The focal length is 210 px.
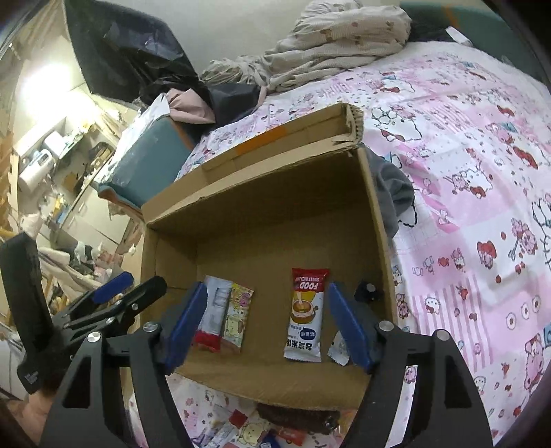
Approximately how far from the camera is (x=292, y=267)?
0.25 metres

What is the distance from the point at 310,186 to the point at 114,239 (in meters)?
2.78

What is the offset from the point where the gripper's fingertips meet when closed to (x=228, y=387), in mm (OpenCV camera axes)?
(-35, 101, 16)

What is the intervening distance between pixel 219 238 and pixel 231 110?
26.67 inches

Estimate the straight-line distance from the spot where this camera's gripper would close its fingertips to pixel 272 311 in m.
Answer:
0.13

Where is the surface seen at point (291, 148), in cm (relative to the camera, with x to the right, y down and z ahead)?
(4.0, -13.1, 32.5)

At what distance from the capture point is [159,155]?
651 millimetres

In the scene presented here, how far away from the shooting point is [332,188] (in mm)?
191

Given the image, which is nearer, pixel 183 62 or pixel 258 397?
pixel 258 397

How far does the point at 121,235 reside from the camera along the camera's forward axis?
2283 mm

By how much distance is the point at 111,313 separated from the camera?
0.11m

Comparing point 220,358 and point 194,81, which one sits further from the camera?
point 194,81

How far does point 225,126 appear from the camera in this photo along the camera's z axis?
0.78m

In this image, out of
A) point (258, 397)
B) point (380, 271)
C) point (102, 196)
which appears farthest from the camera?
point (102, 196)

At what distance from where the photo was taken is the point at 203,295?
0.346ft

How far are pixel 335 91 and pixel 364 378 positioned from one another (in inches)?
25.82

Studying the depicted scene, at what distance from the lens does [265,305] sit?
24.9 centimetres

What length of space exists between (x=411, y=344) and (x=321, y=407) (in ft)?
0.28

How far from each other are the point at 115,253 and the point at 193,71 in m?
2.11

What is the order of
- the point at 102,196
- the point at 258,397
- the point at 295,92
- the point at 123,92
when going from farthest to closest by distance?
the point at 123,92 → the point at 295,92 → the point at 102,196 → the point at 258,397

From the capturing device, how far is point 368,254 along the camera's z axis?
0.20 metres

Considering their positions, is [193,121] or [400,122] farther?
[193,121]

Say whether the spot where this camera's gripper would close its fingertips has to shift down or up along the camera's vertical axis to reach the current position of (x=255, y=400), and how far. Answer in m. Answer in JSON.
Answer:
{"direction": "down", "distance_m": 0.095}

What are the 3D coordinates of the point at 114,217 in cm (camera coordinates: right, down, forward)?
(-198.1, -14.6, 224.3)

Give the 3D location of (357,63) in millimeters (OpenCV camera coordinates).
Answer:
(346, -630, 566)

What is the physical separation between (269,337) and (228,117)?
32.18 inches

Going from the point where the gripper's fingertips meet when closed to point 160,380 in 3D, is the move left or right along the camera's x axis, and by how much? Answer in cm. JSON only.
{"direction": "left", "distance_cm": 3.5}
